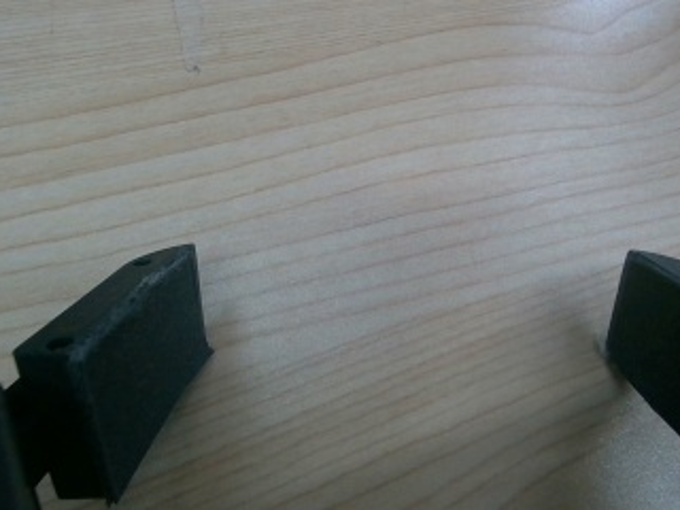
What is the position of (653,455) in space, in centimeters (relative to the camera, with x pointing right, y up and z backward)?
(6.2, -3.9, -8.7)

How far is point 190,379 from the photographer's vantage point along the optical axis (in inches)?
3.57

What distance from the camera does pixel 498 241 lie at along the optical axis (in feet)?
0.356

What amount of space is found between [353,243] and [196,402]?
0.049m

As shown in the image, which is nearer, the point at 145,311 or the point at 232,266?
the point at 145,311

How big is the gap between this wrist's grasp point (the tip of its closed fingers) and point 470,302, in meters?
0.018

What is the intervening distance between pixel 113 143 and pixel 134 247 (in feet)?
0.109

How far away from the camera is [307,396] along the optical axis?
0.312ft

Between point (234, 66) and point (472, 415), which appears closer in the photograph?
point (472, 415)

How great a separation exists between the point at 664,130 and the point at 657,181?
18 mm

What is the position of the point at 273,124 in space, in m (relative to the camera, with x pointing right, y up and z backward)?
(-0.018, 0.036, -0.126)

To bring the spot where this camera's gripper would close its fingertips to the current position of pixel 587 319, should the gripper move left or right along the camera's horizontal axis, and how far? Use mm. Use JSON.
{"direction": "right", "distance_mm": 40}

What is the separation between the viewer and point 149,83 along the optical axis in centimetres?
13.4

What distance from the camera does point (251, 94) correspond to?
5.16 inches

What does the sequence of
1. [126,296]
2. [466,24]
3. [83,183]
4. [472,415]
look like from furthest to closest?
[466,24]
[83,183]
[472,415]
[126,296]

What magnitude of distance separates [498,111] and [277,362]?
8.9 centimetres

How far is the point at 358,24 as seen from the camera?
14.2cm

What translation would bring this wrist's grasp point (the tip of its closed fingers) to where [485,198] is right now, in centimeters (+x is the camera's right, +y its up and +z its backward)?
(2.1, 2.2, -0.1)

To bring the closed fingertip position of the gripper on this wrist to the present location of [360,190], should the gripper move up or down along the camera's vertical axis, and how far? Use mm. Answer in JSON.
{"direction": "up", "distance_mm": 24}

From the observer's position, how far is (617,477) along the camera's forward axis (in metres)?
0.086

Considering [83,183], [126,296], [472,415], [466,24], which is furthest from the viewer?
[466,24]

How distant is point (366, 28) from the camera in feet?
0.463

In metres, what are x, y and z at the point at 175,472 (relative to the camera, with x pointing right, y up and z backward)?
(-0.032, -0.042, -0.090)

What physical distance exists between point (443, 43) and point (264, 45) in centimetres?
5.4

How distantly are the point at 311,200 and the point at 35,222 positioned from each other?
68 mm

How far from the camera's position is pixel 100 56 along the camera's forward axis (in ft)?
0.458

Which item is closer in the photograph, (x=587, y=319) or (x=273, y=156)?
(x=587, y=319)
